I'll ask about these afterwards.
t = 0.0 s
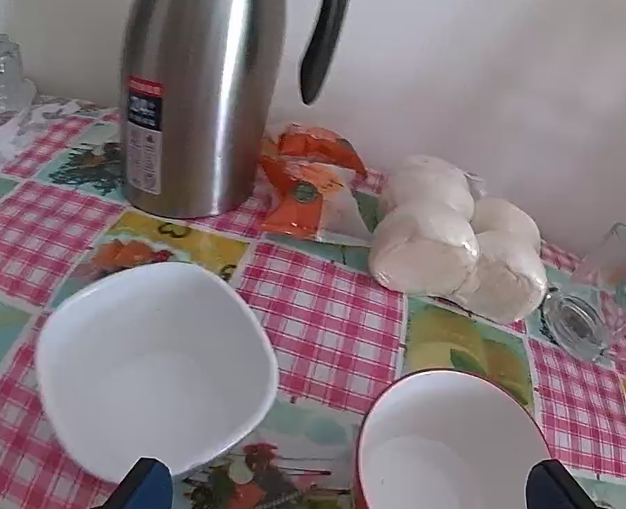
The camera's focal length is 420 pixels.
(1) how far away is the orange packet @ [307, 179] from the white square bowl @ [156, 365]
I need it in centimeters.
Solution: ~18.4 cm
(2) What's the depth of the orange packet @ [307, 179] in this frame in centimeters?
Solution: I'd say 33.8 cm.
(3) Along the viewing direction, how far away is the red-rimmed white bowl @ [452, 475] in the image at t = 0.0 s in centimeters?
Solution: Around 21.1 cm.
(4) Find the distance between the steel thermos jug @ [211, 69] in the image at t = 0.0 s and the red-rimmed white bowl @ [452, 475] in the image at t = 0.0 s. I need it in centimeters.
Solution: Estimated: 30.4 cm.
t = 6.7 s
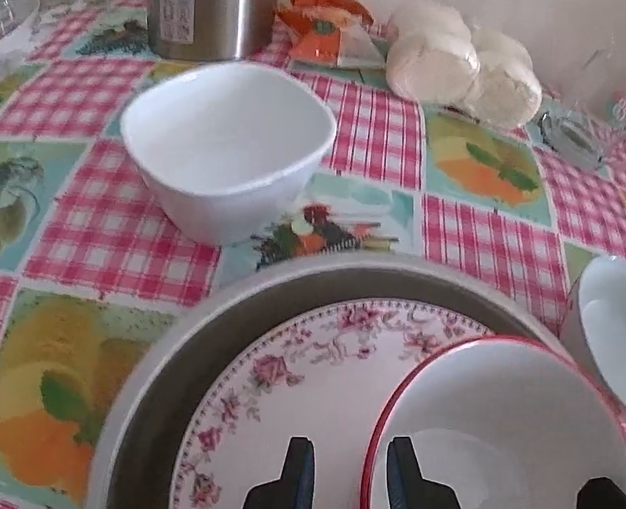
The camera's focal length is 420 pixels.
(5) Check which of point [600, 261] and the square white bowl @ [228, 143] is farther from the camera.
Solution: The square white bowl @ [228, 143] is further.
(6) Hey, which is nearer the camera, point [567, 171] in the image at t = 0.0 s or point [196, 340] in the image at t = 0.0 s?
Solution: Point [196, 340] in the image at t = 0.0 s is the nearer one.
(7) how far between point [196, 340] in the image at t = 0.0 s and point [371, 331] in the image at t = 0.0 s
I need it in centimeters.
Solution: Straight line: 12.6 cm.
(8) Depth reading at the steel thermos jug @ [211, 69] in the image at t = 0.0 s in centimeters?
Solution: Close to 27.0 cm.
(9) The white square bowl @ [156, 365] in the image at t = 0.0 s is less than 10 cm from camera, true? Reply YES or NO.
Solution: NO
